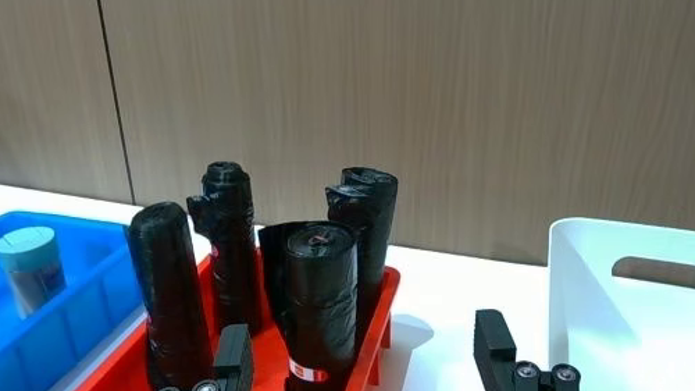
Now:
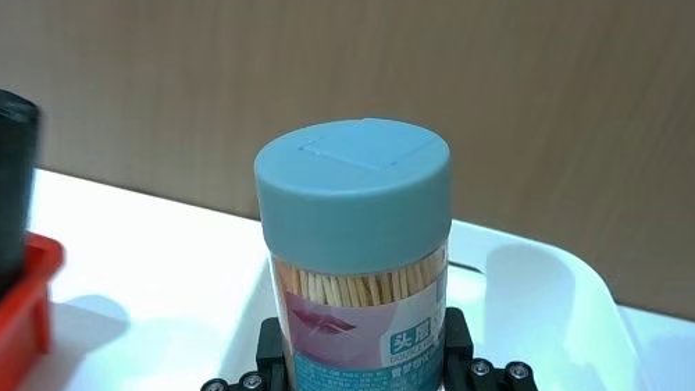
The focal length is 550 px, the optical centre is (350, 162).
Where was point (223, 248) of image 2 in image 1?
[481, 282]
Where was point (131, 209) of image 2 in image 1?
[404, 259]
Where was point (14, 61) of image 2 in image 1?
[320, 160]
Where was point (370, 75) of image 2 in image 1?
[585, 136]
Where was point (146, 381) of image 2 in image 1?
[459, 366]
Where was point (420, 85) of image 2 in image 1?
[627, 138]
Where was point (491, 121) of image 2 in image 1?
[693, 159]
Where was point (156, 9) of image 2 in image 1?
[420, 110]
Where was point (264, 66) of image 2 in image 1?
[501, 140]
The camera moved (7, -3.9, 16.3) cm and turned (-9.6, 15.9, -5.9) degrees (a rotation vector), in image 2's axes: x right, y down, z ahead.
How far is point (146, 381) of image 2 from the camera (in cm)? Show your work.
In image 1: (459, 366)
Lens distortion: small
With the camera's turn undone = (459, 366) rotated by (9.6, -15.9, 5.9) degrees = (288, 266)
Disparity in x = 288 - 146 = 142 px
Pixels from centre = 288 - 350 = -62 px
Depth = (focal length * move right - pixels from centre * move ahead) / disparity = (550 * 7 - (-62) * 16.3) / 142 = (3850 - (-1010.6)) / 142 = 4860.6 / 142 = 34.2 cm
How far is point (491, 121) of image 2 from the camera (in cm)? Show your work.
In image 1: (693, 159)
Lens distortion: small
With the camera's turn undone = (693, 159) rotated by (9.6, -15.9, 5.9) degrees = (514, 96)
Disparity in y = 96 - 121 = -25 px
Pixels from centre = 96 - 162 = -66 px
Depth = (focal length * move down - pixels from centre * move ahead) / disparity = (550 * (-3.9) - (-66) * 16.3) / (-25) = (-2145 - (-1075.8)) / (-25) = -1069.2 / (-25) = 42.8 cm
